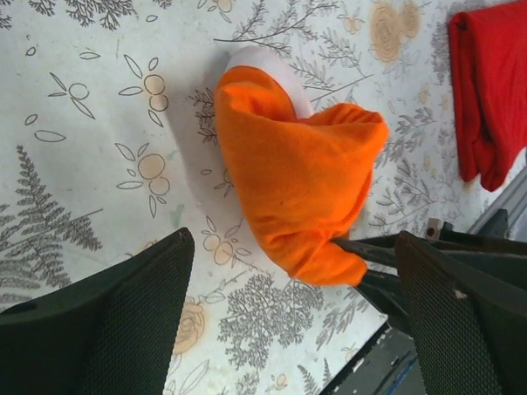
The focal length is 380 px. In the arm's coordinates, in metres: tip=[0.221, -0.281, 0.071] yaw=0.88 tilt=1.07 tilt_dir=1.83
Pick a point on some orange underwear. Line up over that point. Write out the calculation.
Orange underwear: at (299, 187)
Going straight down, the gripper lands at: (256, 228)
Offset right in the picture ≈ 0.005 m
Offset up in the picture ≈ 0.019 m
Picture right, in the arm's axes = (cos(yaw), sin(yaw)) = (cos(0.88), sin(0.88)) = (0.637, 0.771)
Picture up, in the arm's axes = (-sin(yaw), cos(yaw)) = (-0.771, 0.637)
Move = offset right × picture right + offset up × picture up = 0.005 × (0.637, 0.771) + 0.019 × (-0.771, 0.637) = (-0.011, 0.016) m
New position = tip + move = (0.221, -0.281) + (-0.011, 0.016) = (0.210, -0.265) m
Distance to move = √((-0.011)² + 0.016²) = 0.019 m
Already lined up (within 0.02 m)? 0.019 < 0.02, so yes
